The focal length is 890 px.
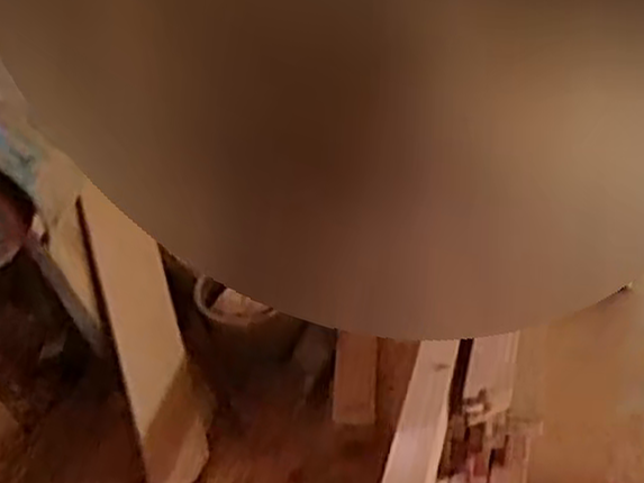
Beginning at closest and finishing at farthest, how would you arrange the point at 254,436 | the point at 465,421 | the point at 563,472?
the point at 465,421 < the point at 563,472 < the point at 254,436

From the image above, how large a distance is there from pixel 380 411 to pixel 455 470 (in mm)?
314

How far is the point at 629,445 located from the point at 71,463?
39.47 inches

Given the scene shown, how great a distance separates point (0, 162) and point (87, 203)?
2.346 feet

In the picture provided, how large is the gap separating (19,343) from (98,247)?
419 millimetres

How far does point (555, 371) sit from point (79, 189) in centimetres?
87.3

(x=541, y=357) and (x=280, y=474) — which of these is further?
(x=280, y=474)

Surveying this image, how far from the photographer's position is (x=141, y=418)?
1.634 meters

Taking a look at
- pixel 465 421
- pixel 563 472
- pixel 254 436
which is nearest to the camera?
pixel 465 421

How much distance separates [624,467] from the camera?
4.990 feet

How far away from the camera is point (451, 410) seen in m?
1.350

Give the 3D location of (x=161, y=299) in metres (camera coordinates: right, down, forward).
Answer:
(-0.307, 0.111, 1.690)

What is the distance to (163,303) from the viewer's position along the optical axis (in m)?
1.694

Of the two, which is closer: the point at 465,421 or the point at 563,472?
the point at 465,421

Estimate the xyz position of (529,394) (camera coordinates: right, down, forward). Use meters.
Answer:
(0.332, 0.245, 1.437)

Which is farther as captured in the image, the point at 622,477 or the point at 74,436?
the point at 74,436

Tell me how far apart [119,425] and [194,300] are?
28.3 cm

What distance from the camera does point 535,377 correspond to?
142.7 cm

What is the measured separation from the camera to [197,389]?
1.691m

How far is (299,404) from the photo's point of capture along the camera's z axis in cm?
171.0

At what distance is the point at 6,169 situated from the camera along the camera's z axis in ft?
2.897

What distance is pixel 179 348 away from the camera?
1.714m

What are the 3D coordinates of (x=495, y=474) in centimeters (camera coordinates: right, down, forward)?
(27.2, 36.7, 141.3)
